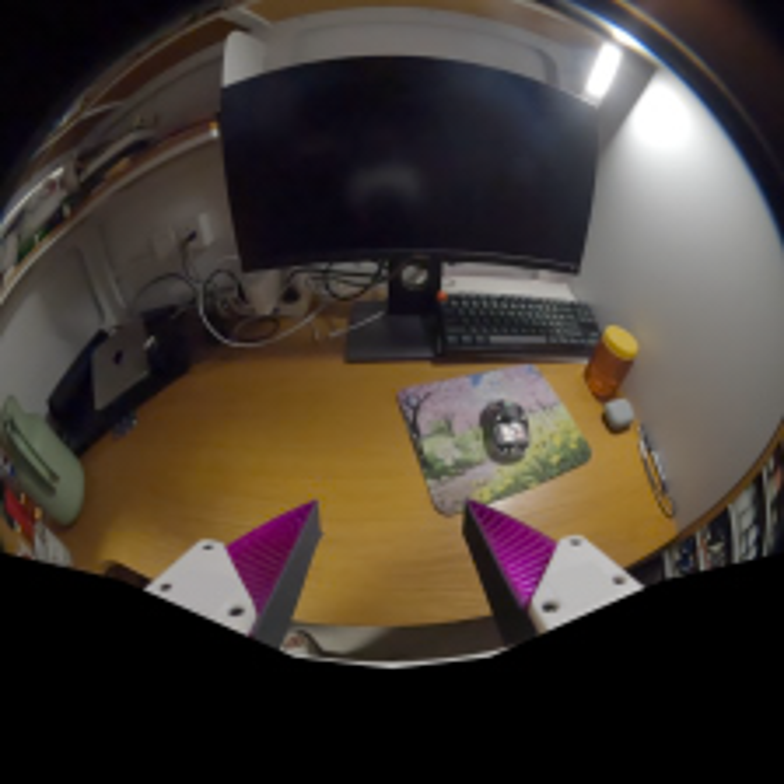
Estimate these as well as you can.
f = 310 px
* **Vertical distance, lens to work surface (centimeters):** 37.2
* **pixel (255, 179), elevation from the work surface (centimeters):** 32.7
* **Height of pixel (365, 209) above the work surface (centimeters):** 25.9
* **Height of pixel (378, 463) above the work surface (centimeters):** 0.0
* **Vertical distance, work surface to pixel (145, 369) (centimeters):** 4.6
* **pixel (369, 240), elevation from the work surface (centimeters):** 21.3
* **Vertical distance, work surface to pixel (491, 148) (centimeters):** 36.3
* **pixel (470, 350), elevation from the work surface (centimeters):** 3.3
